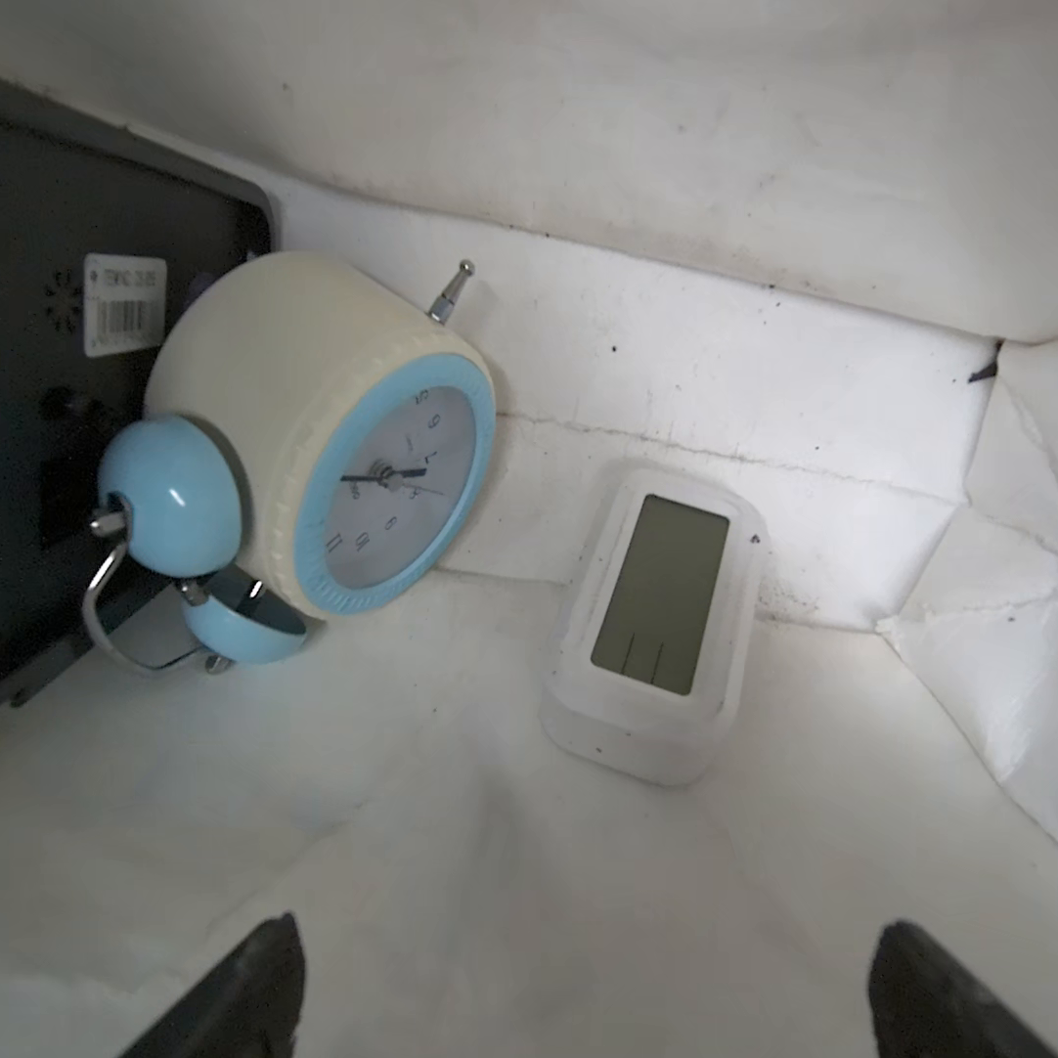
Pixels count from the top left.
Of the digital display and the twin-bell alarm clock, the one in front from the camera's view is the twin-bell alarm clock.
In reality, the twin-bell alarm clock is 0.098 meters wide.
The straight-line distance between the twin-bell alarm clock at (293, 477) and the digital display at (651, 632) is 0.099 meters.
A gripper closing on the digital display needs an opening of about 0.028 meters.
